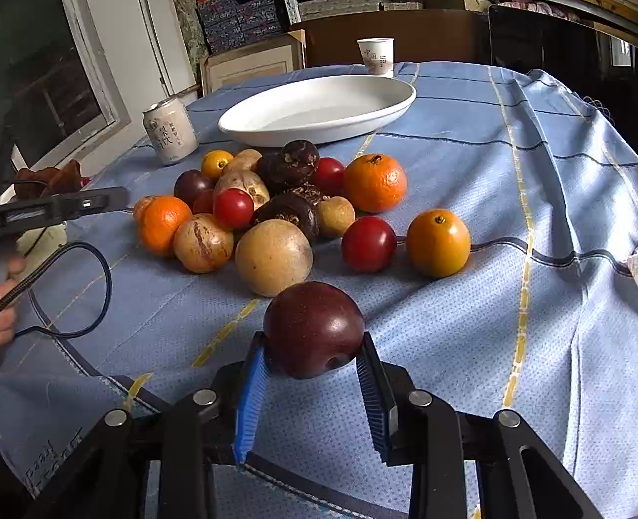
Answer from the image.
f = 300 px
What's the camera's distance to point (284, 217)?
A: 11.1 cm
B: 18.5 cm
Answer:
B
What is the range offset of point (131, 124) behind point (138, 358)?
A: 197.4 cm
B: 361.5 cm
C: 58.9 cm
D: 107.8 cm
Answer:
D
Depth reading at point (450, 424)?
A: 3.6 cm
B: 10.3 cm
C: 6.1 cm
Answer:
C
From point (131, 124), how far is point (284, 217)?
A: 43.2 cm
B: 81.7 cm
C: 154.4 cm
D: 22.8 cm
Answer:
C
What's the camera depth reading for point (57, 311)?
A: 32.7 cm
B: 55.5 cm
C: 19.2 cm
Answer:
C
Give me the depth of point (59, 300).
A: 45.4 cm
B: 20.5 cm
C: 30.6 cm
Answer:
B
For this image, determine the depth of point (343, 244).
A: 31.6 cm
B: 17.5 cm
C: 9.7 cm
Answer:
B
Next, the distance between point (57, 311) and point (59, 300).
A: 3.4 cm
B: 11.7 cm
C: 1.8 cm
D: 6.3 cm
Answer:
C
